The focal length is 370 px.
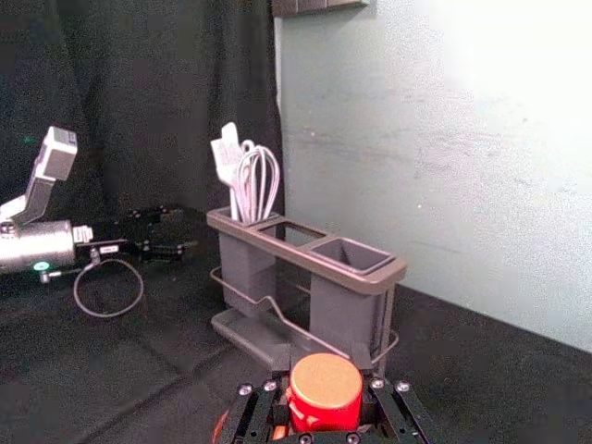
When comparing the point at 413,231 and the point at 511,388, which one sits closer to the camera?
the point at 511,388

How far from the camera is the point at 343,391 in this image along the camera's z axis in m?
0.120

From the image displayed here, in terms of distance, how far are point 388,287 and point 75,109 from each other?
0.775m

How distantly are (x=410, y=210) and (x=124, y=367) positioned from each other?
2.247 ft

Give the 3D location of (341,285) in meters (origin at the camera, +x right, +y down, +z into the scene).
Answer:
(0.040, 0.054, 0.313)

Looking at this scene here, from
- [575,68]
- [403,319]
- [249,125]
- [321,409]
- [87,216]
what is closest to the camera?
[321,409]

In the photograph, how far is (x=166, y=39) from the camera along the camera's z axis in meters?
0.826

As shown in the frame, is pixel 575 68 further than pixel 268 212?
Yes

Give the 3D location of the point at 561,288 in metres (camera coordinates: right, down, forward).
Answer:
(0.527, 0.129, 0.713)

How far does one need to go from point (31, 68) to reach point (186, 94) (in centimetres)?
31.1

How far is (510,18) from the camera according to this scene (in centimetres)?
63.3

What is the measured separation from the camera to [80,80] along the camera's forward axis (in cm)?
76.1

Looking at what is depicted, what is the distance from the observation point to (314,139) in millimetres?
991

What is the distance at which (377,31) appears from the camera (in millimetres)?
788

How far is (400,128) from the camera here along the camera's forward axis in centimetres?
82.6

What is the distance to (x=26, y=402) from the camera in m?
0.376

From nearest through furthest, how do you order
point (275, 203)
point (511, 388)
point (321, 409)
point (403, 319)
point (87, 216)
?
point (321, 409)
point (511, 388)
point (403, 319)
point (87, 216)
point (275, 203)

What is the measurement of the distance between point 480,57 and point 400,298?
0.484 m

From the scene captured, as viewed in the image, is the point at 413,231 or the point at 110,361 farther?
the point at 413,231

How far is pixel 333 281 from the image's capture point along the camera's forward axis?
31.9 cm

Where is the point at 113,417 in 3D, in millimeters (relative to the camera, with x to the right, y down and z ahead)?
(-181, 194, 359)

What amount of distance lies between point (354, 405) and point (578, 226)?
745 mm

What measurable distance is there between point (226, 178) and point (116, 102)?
0.578 metres
